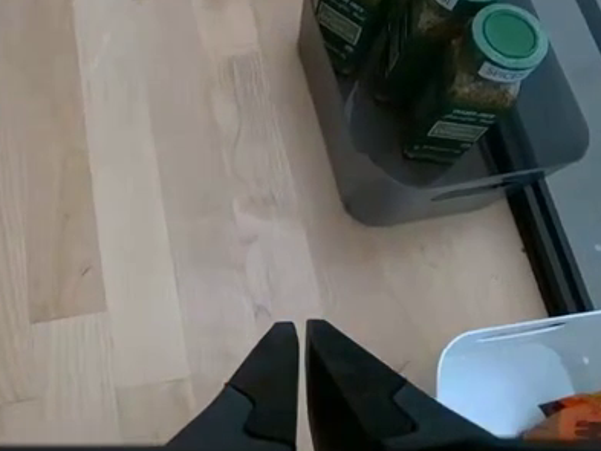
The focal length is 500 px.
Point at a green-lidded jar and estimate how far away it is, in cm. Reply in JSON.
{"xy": [499, 51], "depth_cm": 26.9}
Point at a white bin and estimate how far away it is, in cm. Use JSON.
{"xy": [516, 366], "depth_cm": 32.8}
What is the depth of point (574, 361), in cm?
32.2
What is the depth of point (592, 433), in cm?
27.2
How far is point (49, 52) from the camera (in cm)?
36.9
